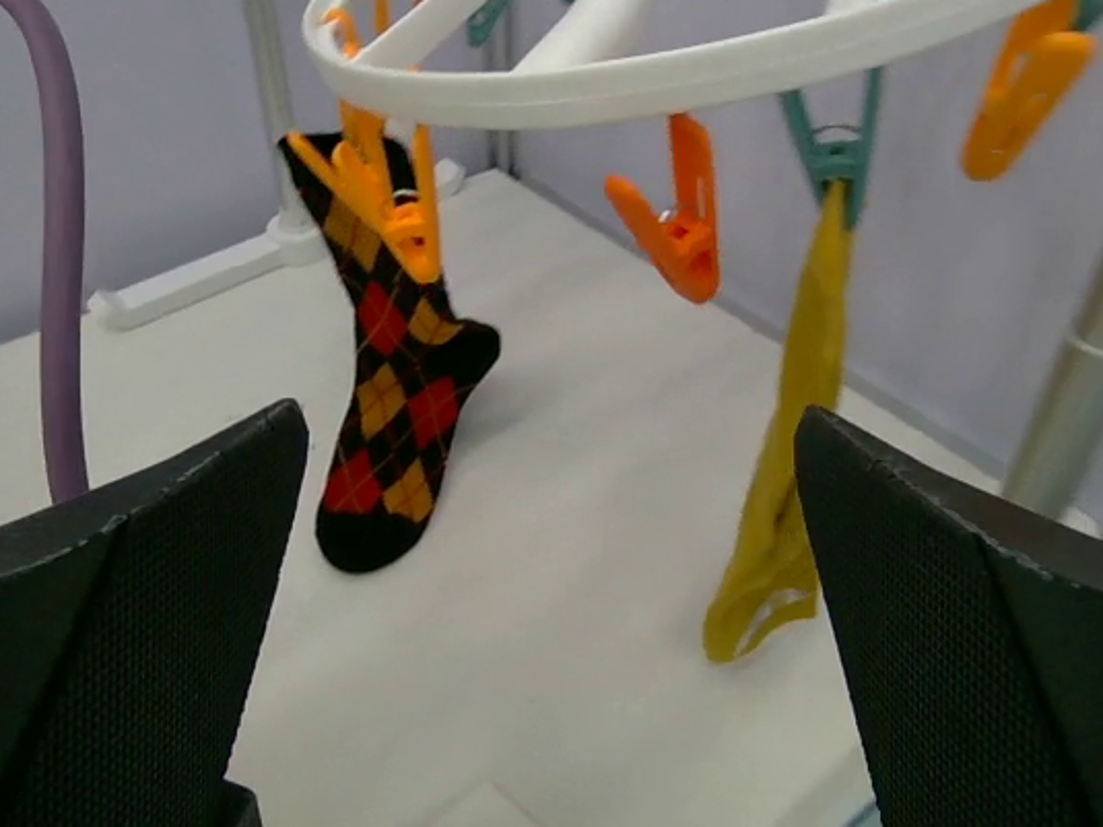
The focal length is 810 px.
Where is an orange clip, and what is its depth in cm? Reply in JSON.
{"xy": [1042, 62], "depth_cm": 21.9}
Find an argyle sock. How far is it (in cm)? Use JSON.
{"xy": [423, 357], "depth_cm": 48.3}
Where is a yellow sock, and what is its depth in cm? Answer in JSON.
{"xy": [772, 584], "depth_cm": 37.6}
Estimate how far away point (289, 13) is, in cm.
67.7
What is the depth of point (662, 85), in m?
0.210
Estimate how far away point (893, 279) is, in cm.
56.5
